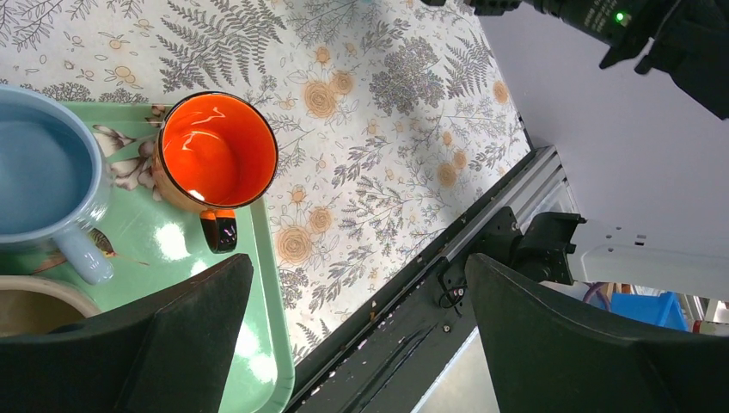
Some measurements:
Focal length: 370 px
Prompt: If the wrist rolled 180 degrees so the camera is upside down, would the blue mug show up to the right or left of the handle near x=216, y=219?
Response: right

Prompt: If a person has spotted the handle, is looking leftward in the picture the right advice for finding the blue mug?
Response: yes

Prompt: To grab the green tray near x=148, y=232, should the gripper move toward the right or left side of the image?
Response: left

